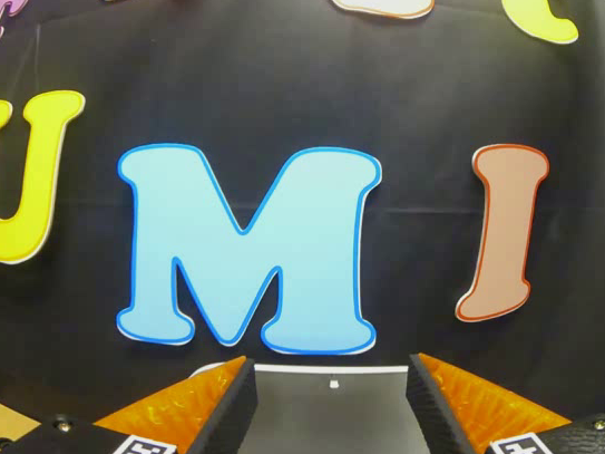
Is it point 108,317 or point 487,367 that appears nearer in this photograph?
point 108,317

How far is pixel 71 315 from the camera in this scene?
0.439 meters

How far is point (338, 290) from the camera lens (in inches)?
17.16

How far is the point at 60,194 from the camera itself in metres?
0.428

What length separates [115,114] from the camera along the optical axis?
0.430 meters

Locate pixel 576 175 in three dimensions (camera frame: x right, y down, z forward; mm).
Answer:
(464, -93, 465)

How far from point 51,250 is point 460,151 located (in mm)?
616

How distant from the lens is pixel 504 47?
1.454 feet

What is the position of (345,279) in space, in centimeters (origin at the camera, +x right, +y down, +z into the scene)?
(5.4, 7.5, 43.6)

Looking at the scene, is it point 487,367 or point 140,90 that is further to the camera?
point 487,367

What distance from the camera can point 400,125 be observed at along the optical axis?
17.45 inches

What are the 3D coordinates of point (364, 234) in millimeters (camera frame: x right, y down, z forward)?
(79, 12, 443)

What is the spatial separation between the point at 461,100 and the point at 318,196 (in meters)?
0.266

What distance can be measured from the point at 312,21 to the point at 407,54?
149 mm

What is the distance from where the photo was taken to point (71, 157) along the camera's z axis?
16.82 inches

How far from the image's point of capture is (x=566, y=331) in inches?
19.46

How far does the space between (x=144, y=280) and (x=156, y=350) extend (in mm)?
120

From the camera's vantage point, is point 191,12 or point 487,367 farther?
point 487,367

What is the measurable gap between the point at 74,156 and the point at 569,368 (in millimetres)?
951

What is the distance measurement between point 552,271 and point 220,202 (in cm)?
54.0

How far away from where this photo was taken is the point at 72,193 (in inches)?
16.95
